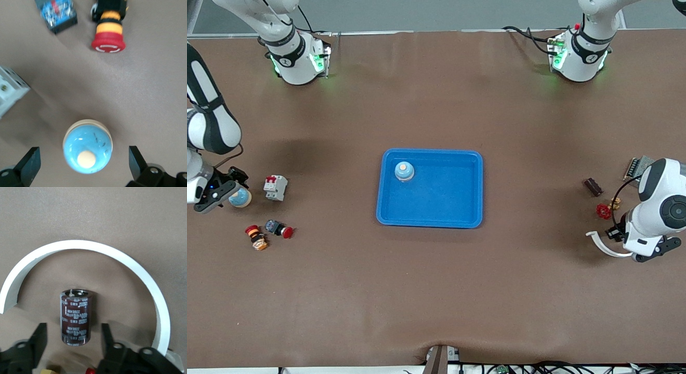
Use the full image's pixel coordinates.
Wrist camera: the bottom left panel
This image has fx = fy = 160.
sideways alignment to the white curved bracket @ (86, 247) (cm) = 1.3 to the right
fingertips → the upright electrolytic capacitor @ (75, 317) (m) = 0.036
